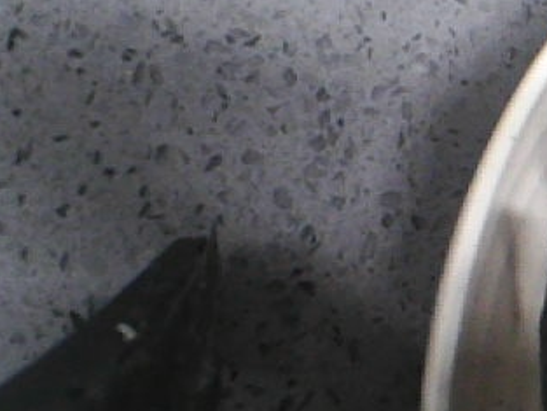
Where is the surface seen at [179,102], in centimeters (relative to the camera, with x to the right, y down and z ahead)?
(-1.4, -1.6, 13.1)

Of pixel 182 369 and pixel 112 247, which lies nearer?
pixel 182 369

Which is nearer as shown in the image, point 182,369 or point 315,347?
point 182,369

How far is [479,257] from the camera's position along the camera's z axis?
0.407 feet

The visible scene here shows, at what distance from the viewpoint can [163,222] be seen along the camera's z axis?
0.130 m

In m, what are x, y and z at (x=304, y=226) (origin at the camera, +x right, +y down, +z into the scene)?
(0.005, 0.003, 0.135)

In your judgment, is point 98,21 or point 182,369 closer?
point 182,369

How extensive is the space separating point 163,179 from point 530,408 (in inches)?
2.70

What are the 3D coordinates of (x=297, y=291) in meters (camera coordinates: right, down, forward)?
(0.004, 0.013, 0.134)

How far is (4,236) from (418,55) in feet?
0.228

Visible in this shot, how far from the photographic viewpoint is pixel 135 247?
12.9cm

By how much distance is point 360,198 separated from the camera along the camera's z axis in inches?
5.43

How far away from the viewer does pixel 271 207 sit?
0.134 meters

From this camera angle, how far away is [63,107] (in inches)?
5.01

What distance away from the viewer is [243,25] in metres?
0.134

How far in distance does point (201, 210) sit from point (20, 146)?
27mm

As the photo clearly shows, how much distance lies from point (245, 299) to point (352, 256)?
0.018 m

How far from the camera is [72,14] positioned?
0.420ft

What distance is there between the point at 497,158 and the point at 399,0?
4.0 cm

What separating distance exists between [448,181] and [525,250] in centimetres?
1.7

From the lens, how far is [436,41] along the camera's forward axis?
0.143 meters
